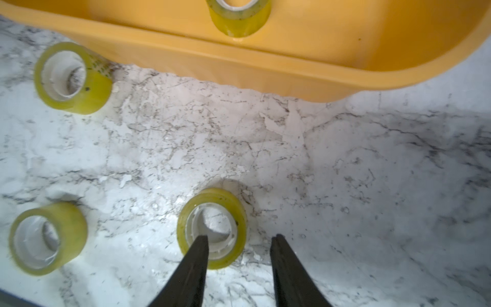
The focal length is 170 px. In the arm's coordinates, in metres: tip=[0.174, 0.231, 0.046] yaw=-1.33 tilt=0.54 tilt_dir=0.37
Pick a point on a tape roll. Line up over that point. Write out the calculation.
Tape roll: at (212, 202)
Spot straight below the gripper: (244, 231)
Error right in the image ≈ -0.022 m
Error up in the image ≈ 0.019 m
Image right, in the arm's axes = (cos(yaw), sin(yaw)) = (cos(-1.33), sin(-1.33)) = (0.238, -0.971)
Image up, in the arm's axes = (-sin(yaw), cos(yaw)) = (0.971, 0.238)
Move = error right × image right + error up × image up = -0.022 × (0.238, -0.971) + 0.019 × (0.971, 0.238) = (0.013, 0.026) m
Target = tip + move = (0.174, 0.231) + (0.013, 0.026) = (0.187, 0.257) m
Length of the move = √(0.013² + 0.026²) = 0.029 m
Lined up to begin with (within 0.02 m)? 0.029 ≥ 0.02, so no
